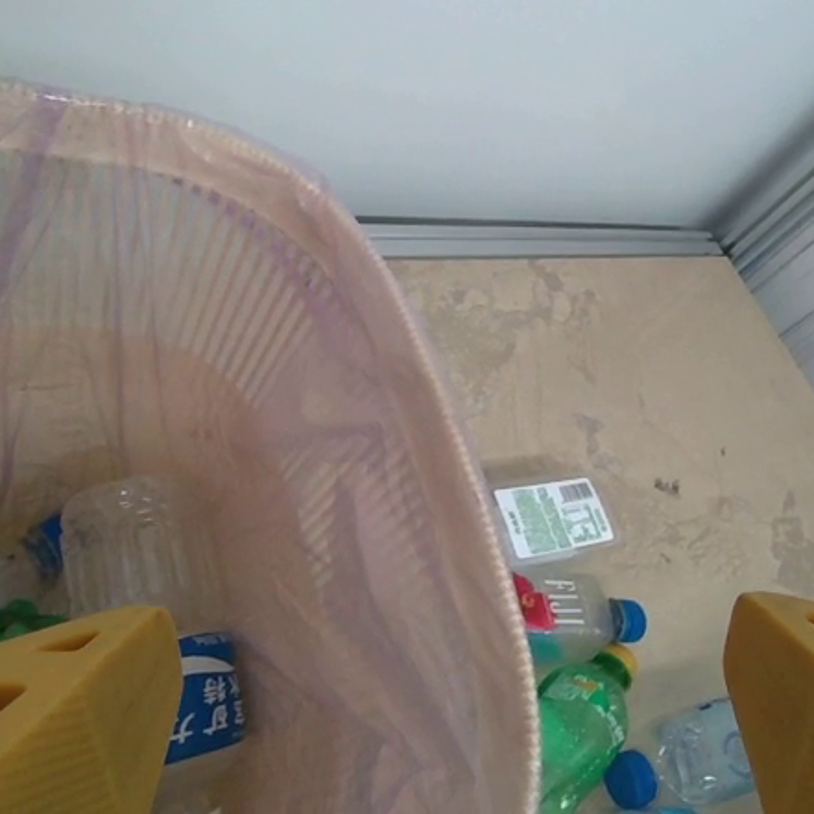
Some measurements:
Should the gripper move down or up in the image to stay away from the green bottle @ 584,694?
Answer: up
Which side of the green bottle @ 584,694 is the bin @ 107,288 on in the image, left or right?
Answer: left
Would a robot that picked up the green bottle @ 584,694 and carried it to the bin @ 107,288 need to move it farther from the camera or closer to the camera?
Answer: closer
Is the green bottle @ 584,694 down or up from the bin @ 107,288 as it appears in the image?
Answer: down
